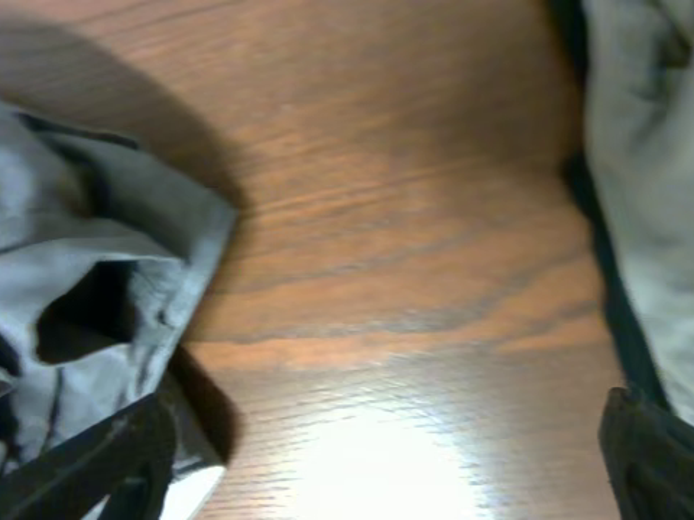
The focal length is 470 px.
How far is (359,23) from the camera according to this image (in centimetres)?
22.9

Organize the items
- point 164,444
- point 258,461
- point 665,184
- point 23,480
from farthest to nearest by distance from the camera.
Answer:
1. point 258,461
2. point 665,184
3. point 164,444
4. point 23,480

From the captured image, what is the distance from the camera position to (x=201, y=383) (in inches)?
9.85

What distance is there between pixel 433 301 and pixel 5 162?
190mm

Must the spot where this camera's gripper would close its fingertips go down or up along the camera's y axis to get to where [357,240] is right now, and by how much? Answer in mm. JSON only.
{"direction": "up", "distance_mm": 44}

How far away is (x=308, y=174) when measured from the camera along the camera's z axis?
23.5cm

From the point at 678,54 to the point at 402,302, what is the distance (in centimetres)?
14.6

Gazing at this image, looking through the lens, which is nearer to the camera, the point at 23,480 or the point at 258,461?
the point at 23,480

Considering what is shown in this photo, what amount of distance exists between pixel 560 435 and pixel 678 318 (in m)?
0.074

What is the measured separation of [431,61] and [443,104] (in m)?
0.022

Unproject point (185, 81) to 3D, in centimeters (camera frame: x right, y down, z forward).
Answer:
(-8.5, -9.5, 25.5)

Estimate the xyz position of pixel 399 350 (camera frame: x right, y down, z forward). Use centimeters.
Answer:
(2.5, 4.3, 22.1)

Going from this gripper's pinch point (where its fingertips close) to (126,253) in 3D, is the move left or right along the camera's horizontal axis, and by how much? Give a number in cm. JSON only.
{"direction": "left", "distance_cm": 9.6}

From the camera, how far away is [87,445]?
0.074m

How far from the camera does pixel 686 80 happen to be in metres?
0.142

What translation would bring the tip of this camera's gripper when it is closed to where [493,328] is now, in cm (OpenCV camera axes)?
(5.9, -0.3, 11.4)

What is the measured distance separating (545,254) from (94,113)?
25.1 centimetres

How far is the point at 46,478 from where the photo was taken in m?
0.066

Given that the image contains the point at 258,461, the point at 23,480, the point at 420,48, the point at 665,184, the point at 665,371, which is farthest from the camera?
the point at 258,461

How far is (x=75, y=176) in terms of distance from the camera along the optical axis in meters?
0.215

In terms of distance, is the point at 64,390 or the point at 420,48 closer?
the point at 420,48

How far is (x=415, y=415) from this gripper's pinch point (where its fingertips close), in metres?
0.132

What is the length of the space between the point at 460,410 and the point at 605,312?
0.255 ft

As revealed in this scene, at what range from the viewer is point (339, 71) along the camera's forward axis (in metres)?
0.231

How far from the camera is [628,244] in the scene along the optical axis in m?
0.165

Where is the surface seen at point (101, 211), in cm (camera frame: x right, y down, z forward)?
(-11.2, -2.2, 22.4)

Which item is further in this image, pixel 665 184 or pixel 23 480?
pixel 665 184
